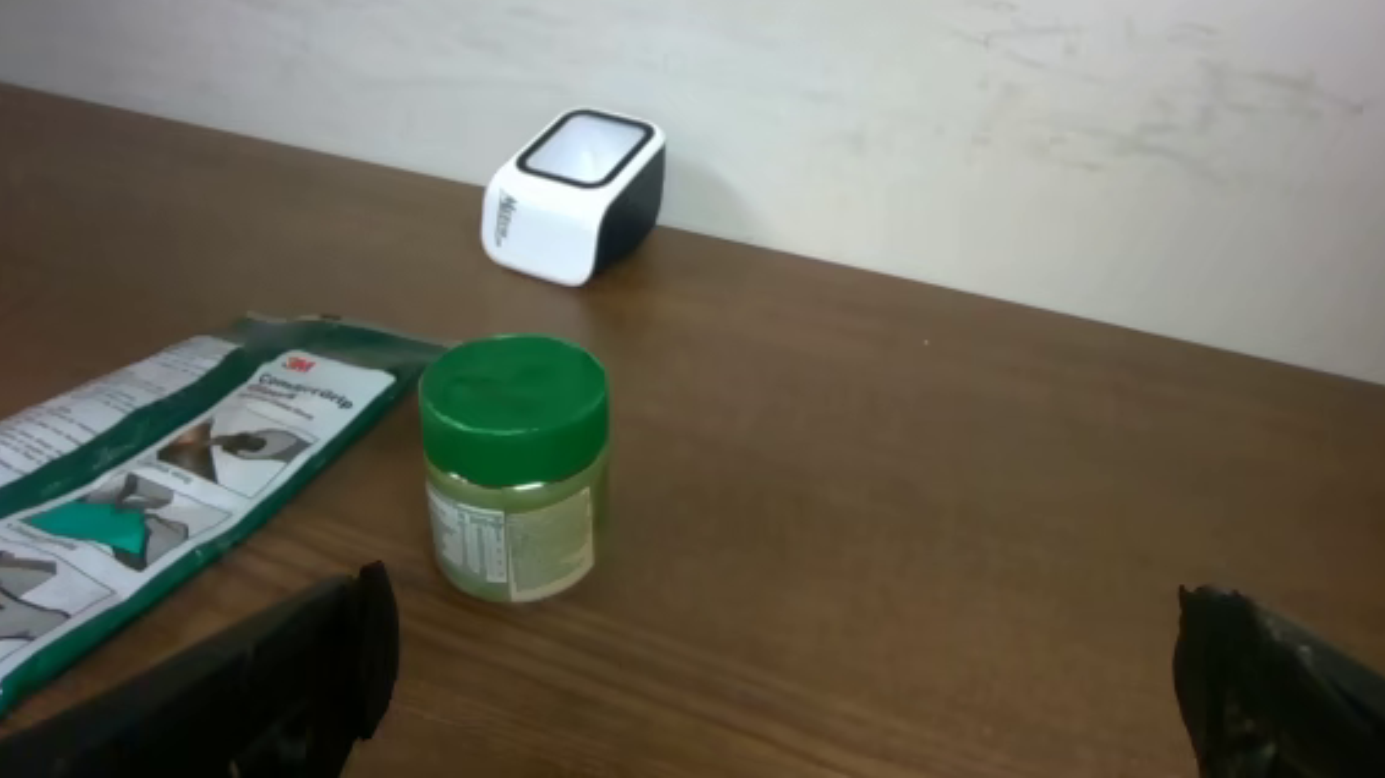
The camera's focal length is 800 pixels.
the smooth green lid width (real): 61 mm
